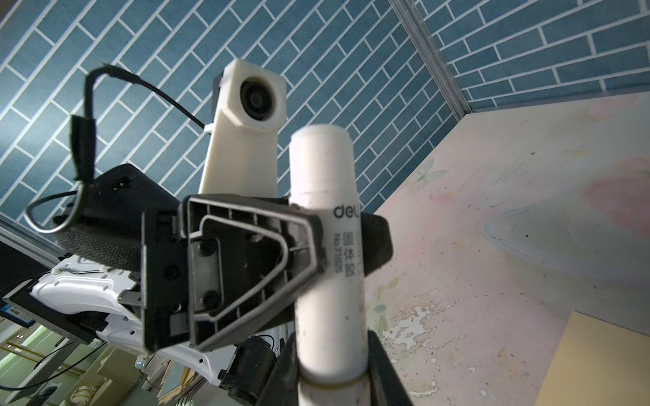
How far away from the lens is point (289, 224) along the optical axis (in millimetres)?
73

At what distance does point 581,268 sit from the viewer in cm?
26.5

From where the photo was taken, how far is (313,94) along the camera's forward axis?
609 mm

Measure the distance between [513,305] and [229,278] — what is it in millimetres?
343

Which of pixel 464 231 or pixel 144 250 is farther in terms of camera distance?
pixel 464 231

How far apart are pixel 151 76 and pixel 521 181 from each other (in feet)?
2.561

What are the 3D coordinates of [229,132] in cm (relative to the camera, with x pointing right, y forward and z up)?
(-5.9, 13.4, 4.4)

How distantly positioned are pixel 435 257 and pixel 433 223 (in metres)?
0.085

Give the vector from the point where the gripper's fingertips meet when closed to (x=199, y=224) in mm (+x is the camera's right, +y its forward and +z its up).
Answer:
(-60, 12, 45)

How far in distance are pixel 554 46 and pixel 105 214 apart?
0.688 metres

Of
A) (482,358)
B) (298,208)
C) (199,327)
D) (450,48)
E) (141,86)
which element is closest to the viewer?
(298,208)

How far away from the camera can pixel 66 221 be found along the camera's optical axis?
146 millimetres

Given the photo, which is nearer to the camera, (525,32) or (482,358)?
(482,358)

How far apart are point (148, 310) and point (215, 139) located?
0.284 feet

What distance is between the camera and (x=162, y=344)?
0.343ft

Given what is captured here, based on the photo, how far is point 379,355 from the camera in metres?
0.078

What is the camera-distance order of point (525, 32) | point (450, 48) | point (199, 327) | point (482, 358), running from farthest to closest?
1. point (450, 48)
2. point (525, 32)
3. point (482, 358)
4. point (199, 327)

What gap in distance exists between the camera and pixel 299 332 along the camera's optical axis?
0.075 metres

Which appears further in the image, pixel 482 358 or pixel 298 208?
pixel 482 358

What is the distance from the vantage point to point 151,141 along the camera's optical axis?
54.9 cm

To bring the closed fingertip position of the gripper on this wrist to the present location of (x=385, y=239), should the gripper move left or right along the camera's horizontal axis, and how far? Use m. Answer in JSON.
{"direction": "right", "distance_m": 0.021}

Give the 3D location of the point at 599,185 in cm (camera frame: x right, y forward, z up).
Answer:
(36.0, 30.6, 3.5)

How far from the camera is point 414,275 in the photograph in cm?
42.7

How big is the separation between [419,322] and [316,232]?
14.45 inches

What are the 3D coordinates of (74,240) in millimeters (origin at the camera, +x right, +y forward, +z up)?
(-171, 152, -17)

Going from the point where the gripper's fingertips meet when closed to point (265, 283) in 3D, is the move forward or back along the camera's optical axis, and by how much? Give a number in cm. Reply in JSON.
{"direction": "back", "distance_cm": 1.8}

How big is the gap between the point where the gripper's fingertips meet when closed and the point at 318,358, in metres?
0.026
